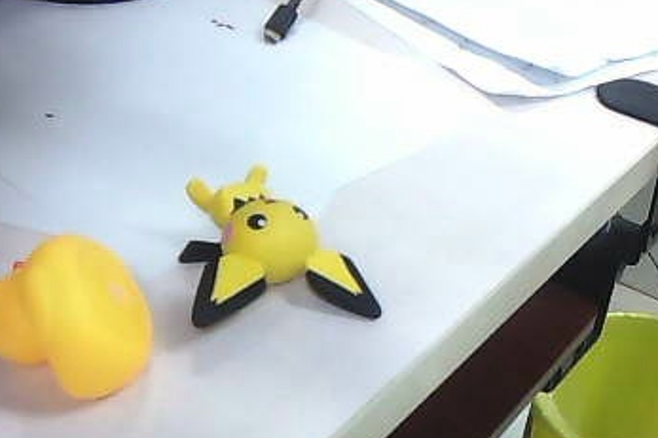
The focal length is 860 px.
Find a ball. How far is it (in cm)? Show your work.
Pixel: (65, 313)
Edges: (21, 263), (124, 387)
Apparent span = √((124 − 21)² + (387 − 263)²) = 161 px
Physical span ≈ 4.5 cm
Depth = focal length × physical span ÷ apparent span = 860 × 4.5 ÷ 161 = 24.0 cm
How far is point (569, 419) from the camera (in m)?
1.107
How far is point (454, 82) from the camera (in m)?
0.449
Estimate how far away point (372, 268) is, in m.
0.322
